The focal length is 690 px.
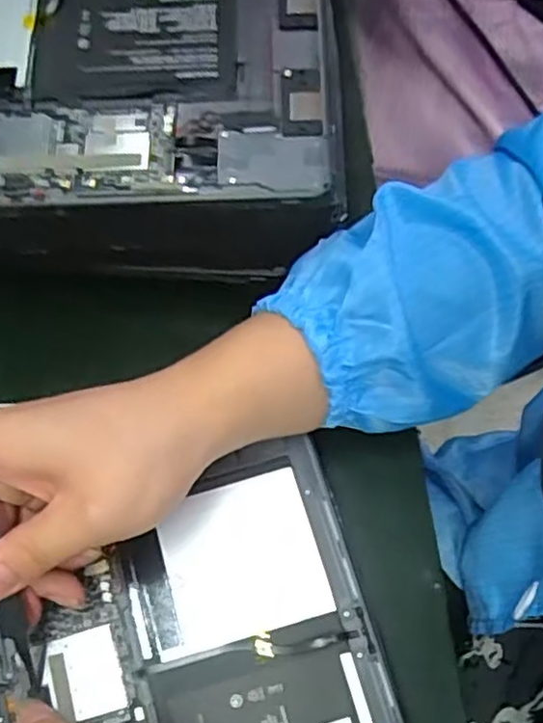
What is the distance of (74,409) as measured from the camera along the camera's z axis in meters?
0.271

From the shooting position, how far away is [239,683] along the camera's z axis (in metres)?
0.285

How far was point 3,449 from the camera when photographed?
261 mm

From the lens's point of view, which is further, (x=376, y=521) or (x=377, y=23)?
(x=377, y=23)

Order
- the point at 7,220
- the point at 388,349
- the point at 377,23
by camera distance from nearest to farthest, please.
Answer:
the point at 388,349 → the point at 7,220 → the point at 377,23

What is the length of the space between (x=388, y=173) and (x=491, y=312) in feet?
1.263

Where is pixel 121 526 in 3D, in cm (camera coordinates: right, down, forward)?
(-5.8, 6.6, 26.2)

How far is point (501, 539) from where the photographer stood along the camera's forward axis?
332 millimetres

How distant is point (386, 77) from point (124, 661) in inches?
22.10

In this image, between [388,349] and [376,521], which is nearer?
[388,349]

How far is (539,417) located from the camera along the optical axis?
35.5cm

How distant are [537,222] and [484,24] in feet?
1.135

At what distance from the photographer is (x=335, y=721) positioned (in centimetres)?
27.6

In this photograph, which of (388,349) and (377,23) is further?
(377,23)

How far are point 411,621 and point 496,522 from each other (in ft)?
0.228

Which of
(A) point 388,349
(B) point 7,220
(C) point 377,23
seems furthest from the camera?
(C) point 377,23

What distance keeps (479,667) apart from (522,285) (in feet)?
0.689

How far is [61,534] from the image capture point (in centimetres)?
26.1

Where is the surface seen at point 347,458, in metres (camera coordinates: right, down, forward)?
(0.039, 0.052, 0.345)

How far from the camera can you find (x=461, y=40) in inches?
24.34

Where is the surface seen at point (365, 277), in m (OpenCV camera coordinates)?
(0.040, -0.032, 0.305)

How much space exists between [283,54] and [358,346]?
152mm

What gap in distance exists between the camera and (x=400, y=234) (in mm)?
334
